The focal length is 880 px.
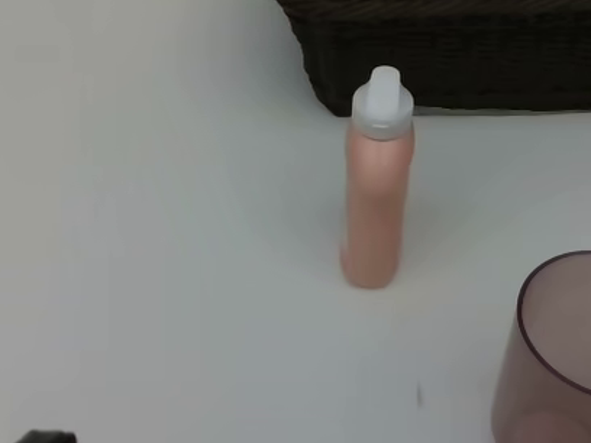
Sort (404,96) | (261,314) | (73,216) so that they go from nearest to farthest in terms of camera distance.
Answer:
(404,96)
(261,314)
(73,216)

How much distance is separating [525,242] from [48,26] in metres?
0.35

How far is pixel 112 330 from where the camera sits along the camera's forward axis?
1.486ft

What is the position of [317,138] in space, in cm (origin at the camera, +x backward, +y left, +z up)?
(-54.5, -1.4, 5.2)

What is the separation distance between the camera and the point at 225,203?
510 millimetres

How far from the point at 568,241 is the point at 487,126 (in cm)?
9.9

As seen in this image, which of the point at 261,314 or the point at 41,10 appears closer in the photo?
the point at 261,314

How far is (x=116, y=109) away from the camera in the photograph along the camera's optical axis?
0.56 m

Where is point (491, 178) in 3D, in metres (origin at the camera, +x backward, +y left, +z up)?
(-0.522, -0.118, 0.026)

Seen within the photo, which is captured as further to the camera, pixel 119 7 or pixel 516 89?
pixel 119 7

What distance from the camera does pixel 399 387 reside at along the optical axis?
0.43 m

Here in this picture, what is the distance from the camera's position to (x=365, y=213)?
0.43 metres

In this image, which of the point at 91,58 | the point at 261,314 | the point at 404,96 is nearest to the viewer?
the point at 404,96

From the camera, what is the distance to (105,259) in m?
0.48

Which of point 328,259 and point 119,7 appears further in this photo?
point 119,7

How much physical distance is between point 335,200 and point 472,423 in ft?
0.52

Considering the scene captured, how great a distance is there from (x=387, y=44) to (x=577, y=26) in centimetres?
10.6

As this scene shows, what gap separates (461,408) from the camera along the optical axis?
0.42 meters

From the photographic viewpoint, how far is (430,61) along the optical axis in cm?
51.4

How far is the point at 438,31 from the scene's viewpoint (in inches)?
19.34

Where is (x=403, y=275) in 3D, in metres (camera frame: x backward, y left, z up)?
(-0.475, -0.059, -0.030)

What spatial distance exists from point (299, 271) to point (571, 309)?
15.5 centimetres

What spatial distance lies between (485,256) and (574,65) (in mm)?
132
